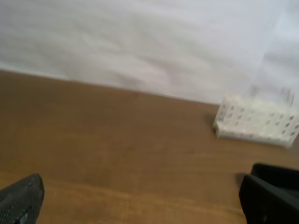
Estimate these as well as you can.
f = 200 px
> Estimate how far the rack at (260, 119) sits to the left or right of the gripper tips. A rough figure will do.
0.25 m right.
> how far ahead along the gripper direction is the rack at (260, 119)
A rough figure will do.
Approximately 0.34 m.
